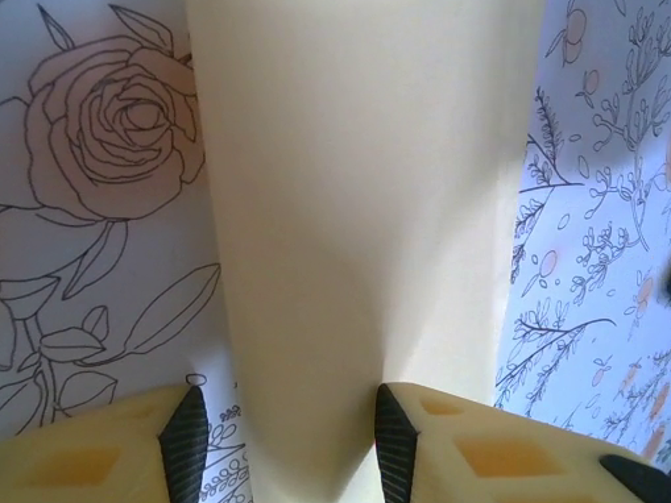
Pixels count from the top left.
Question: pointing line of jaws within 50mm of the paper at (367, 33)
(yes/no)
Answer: No

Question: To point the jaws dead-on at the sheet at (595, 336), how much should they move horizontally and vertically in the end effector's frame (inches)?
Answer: 4.8in to the right; 2.2in down

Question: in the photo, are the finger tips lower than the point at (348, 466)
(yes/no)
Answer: No

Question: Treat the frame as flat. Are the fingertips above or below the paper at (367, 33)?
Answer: Below

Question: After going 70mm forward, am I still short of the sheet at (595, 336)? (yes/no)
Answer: Yes

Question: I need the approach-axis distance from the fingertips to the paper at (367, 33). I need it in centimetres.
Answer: 2.7cm

